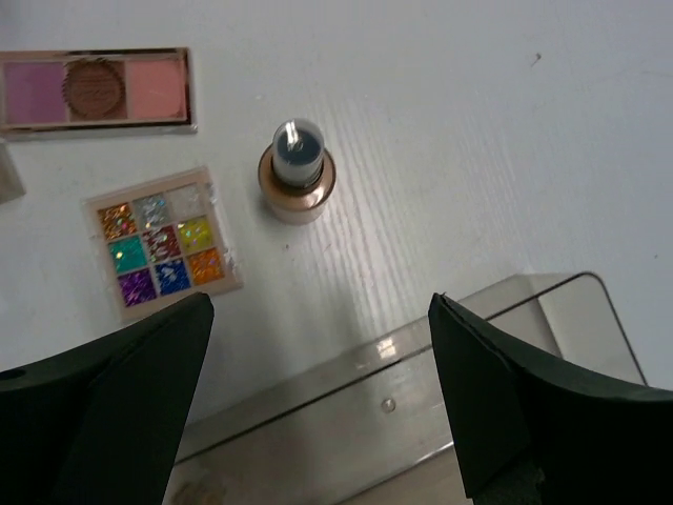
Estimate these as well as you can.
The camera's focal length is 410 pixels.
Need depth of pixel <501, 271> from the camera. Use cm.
25
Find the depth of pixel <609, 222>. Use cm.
26
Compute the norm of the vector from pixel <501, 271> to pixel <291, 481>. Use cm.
17
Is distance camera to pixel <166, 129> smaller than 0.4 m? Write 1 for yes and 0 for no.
1
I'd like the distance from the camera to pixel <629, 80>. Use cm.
27
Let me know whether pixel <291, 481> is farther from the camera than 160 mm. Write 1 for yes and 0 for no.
1
